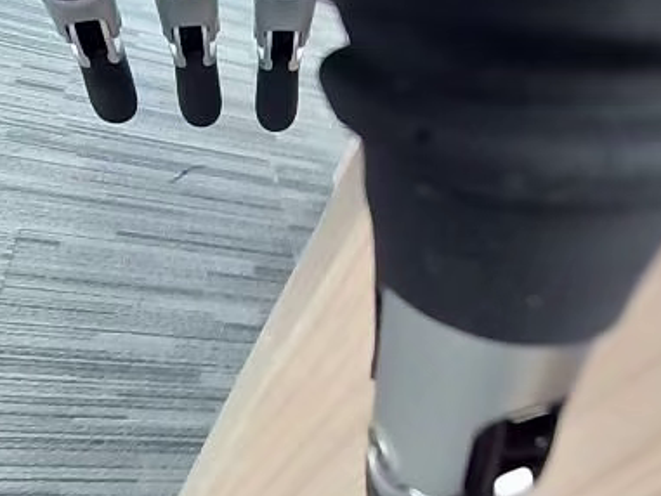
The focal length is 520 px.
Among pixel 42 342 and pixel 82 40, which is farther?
pixel 42 342

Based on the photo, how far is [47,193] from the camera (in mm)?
848

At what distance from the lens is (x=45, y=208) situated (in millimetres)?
826

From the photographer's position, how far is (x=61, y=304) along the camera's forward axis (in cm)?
72.4

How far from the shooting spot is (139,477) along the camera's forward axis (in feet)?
2.042

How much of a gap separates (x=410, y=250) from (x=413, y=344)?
14 mm

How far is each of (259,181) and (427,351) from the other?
3.532 feet

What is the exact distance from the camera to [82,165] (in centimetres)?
93.0

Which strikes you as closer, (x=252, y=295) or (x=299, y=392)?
(x=299, y=392)

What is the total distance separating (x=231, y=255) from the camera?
0.931 m

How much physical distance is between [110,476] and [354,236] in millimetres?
628

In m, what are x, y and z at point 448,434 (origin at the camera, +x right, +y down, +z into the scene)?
(0.015, 0.024, 0.073)

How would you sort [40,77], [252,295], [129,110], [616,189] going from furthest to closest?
[40,77], [252,295], [129,110], [616,189]

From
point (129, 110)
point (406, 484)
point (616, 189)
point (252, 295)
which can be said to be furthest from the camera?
point (252, 295)

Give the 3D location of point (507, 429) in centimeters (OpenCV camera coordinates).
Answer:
(2.1, 2.2, 7.0)

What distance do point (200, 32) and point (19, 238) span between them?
745mm

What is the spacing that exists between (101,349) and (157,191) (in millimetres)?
357

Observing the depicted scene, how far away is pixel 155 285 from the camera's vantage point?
0.818 meters

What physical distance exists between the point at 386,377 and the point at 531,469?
21mm

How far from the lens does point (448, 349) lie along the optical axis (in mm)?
64

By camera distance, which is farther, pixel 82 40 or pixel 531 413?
pixel 82 40

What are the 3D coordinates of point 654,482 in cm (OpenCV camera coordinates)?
(9.8, 7.1, 18.1)

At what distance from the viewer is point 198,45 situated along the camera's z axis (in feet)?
0.566
